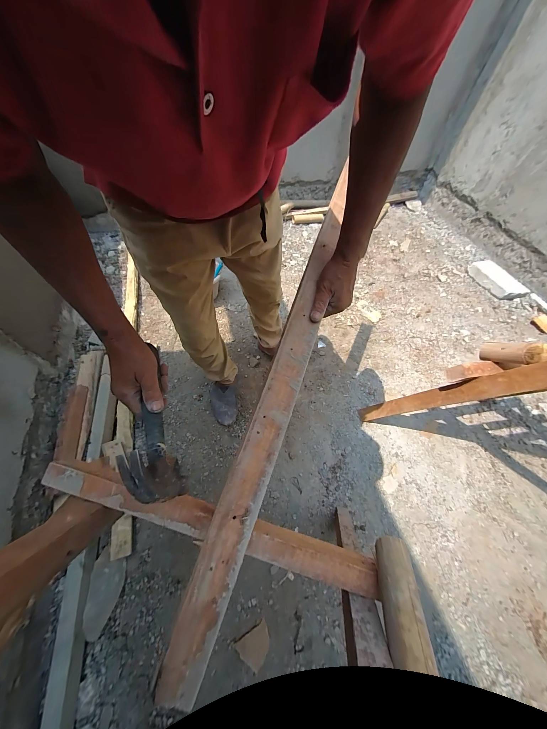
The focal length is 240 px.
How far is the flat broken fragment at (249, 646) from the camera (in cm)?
71.1
